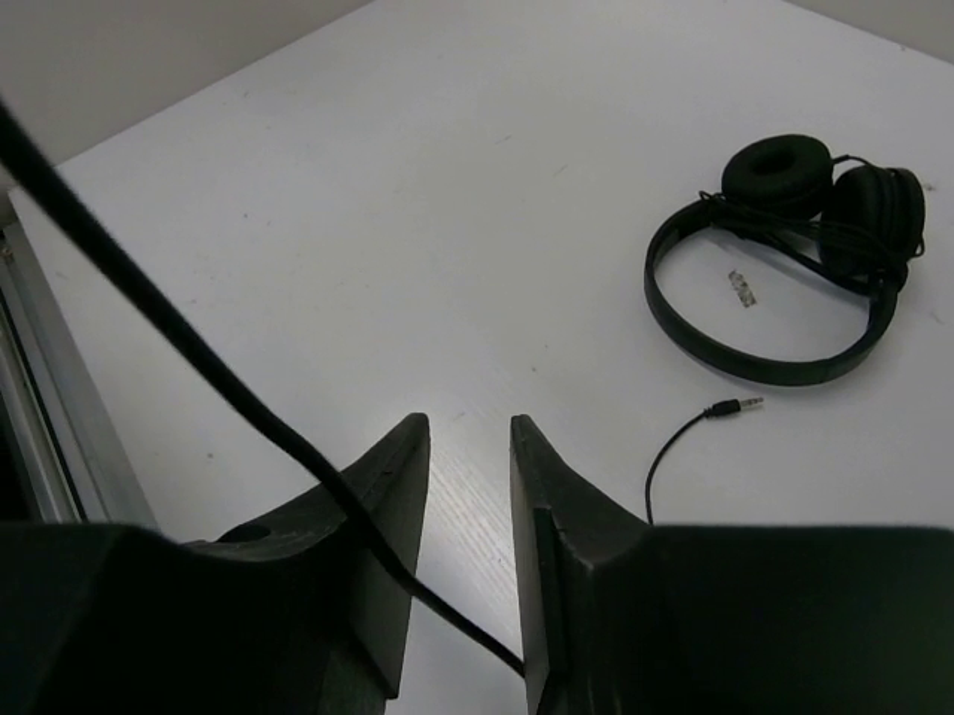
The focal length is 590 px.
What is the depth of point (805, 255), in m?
0.39
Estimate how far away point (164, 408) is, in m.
0.40
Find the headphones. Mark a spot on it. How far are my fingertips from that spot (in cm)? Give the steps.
Where the fingertips would meet: pixel (466, 428), depth ≈ 14.9 cm
Headphones: pixel (866, 231), depth ≈ 33.9 cm
Ahead = object depth - fingertip depth = 33.9 - 14.9 = 19.0 cm
Right of the fingertips ≈ 22.6 cm
Down from the fingertips ≈ -9.0 cm
Distance = sqrt(ahead^2 + right^2 + down^2) = sqrt(19.0^2 + 22.6^2 + (-9.0)^2) = 30.9 cm
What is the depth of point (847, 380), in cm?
34.5
